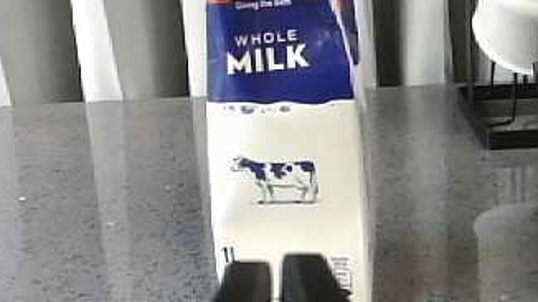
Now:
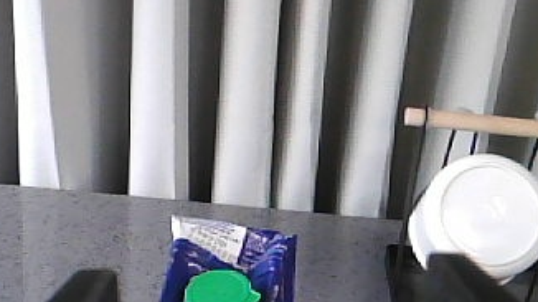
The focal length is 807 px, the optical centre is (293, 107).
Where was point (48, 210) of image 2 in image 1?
[113, 110]
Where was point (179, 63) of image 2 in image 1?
out of view
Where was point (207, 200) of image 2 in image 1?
hidden
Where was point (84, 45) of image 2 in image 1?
out of view
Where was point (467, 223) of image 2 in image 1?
out of view
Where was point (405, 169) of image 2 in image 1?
[464, 29]
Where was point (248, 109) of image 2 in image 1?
out of view
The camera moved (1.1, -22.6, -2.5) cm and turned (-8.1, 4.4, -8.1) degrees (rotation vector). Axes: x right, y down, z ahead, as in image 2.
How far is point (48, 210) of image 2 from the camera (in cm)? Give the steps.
Match in image 1: (113, 110)
Lens distortion: small
Without the rotation = (113, 110) rotated by (8.1, -4.4, 8.1) degrees = (54, -36)
Parallax in y = -36 − 210 = -246 px
Pixels from centre = -36 − 107 = -143 px
Depth = (focal length × move down − pixels from centre × move ahead) / parallax = (807 × (-22.6) − (-143) × (-2.5)) / (-246) = (-18238.2 − 357.5) / (-246) = -18595.7 / (-246) = 75.6 cm
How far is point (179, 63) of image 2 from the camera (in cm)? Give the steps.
Match in image 1: out of view, so can't triangulate
Estimated depth ≈ 74.8 cm
